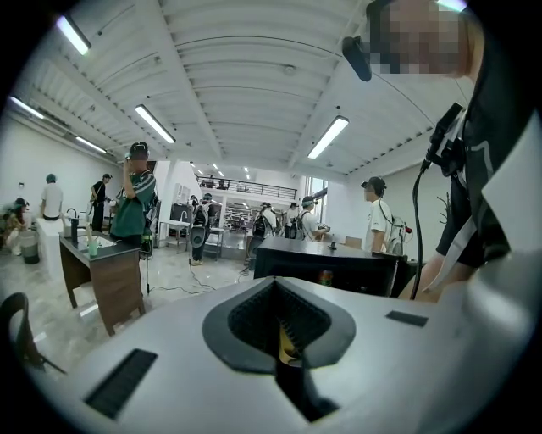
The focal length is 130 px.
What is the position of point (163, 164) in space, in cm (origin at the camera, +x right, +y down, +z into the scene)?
(-335.9, -161.3, 318.2)

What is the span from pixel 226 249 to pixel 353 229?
134.35 inches

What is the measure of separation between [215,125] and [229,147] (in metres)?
0.821

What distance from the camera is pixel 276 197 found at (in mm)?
4338

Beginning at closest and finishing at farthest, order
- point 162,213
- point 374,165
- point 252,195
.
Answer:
point 374,165 → point 162,213 → point 252,195

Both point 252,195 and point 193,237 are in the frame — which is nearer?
point 193,237

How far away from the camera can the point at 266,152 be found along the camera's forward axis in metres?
2.939

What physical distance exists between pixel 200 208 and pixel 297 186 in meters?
3.321

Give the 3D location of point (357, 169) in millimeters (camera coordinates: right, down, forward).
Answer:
(2328, -1227, 2912)

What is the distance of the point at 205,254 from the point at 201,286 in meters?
1.427

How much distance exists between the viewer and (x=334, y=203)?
12.791 ft

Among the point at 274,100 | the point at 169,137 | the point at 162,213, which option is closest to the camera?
the point at 274,100

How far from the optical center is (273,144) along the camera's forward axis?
2595mm

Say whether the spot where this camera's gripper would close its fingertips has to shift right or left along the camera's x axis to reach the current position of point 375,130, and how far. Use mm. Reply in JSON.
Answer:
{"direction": "right", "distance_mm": 1753}

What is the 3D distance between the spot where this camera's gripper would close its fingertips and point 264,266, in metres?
0.168

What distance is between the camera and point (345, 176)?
3.357m

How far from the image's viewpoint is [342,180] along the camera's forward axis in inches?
132.02

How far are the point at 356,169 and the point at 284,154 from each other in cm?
199.1

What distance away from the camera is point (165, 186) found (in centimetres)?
288.0

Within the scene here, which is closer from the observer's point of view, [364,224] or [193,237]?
[193,237]

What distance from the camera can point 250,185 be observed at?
14.420 feet

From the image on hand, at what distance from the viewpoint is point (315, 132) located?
201.3 cm

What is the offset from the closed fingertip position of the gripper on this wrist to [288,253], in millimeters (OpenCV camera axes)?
(31, 31, 159)

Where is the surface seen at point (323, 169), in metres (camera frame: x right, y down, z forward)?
(1.493, -1.261, 3.305)

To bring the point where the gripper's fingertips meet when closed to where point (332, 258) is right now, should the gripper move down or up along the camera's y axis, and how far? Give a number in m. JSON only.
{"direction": "down", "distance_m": 0.046}

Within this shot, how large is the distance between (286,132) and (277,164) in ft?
3.802

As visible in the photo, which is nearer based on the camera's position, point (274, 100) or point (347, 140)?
point (274, 100)
